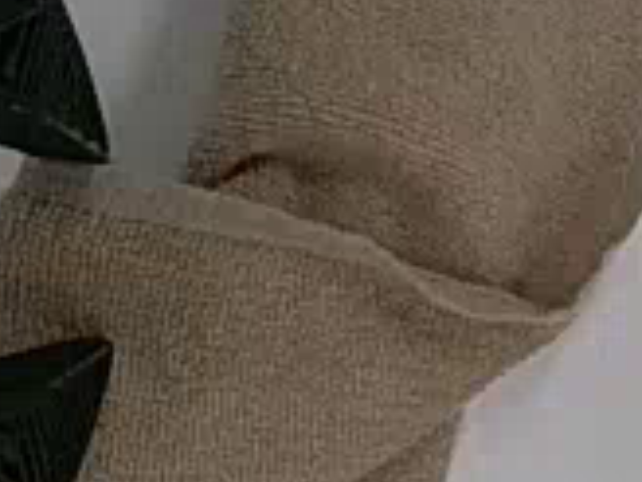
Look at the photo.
[INFO] camera range to pixel (530,440): 263mm
[INFO] direct distance pixel (409,389)–pixel (412,178): 57mm
[INFO] measured depth of pixel (608,288): 270mm
[INFO] camera depth of pixel (561,60): 247mm
[INFO] sensor-to-pixel (412,178) distance: 226mm
